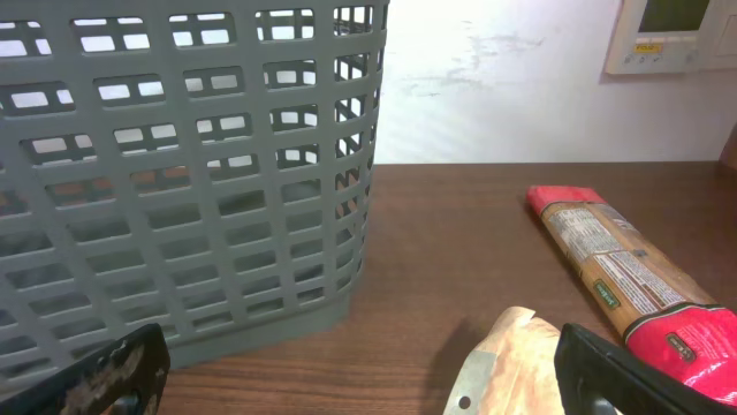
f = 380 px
Q1. Do I correct left or right to get aligned with the red-ended packet at (676,327)?
A1. Right

Q2. If the hand keeps moving straight where it points, how far until the fingertips are level with the red-ended packet at (676,327) (millimeters)?
A2. 136 mm

